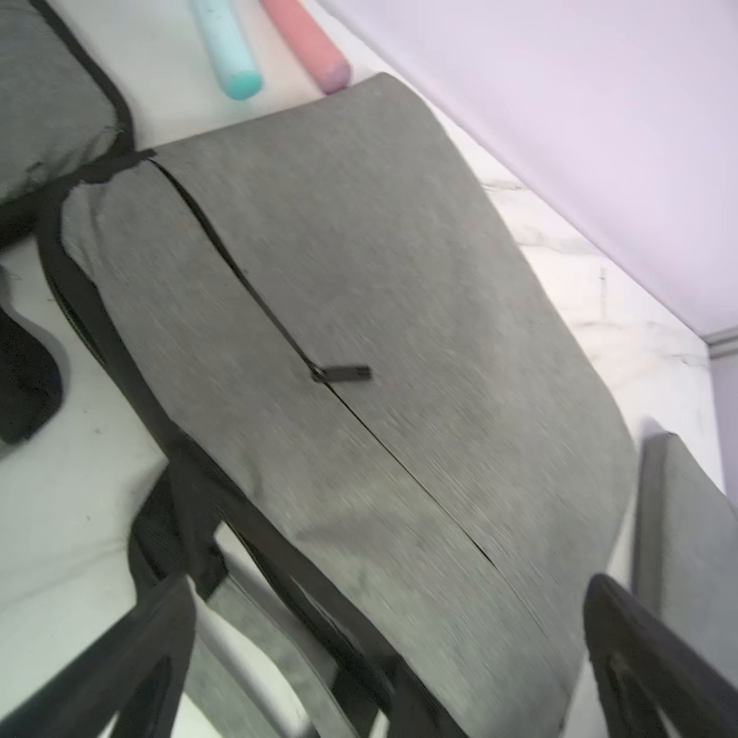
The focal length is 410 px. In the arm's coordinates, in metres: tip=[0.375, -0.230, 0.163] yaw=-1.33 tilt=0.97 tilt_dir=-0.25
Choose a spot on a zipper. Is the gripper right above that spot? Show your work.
Zipper: pixel (350, 372)
Where the gripper would land: (237, 558)
Gap right in the image ≈ 0.038 m
Gap up in the image ≈ 0.087 m
Image right, in the arm's axes = (cos(yaw), sin(yaw)) = (cos(-1.33), sin(-1.33)) = (0.238, -0.971)
Image up, in the arm's axes = (-sin(yaw), cos(yaw)) = (0.971, 0.238)
Move = gap right × image right + gap up × image up = 0.038 × (0.238, -0.971) + 0.087 × (0.971, 0.238) = (0.094, -0.016) m
Goal = tip + move = (0.375, -0.230) + (0.094, -0.016) = (0.469, -0.246) m
Distance to move = √(0.094² + (-0.016)²) = 0.095 m
Lined up (within 0.02 m)? 0.095 ≥ 0.02, so no
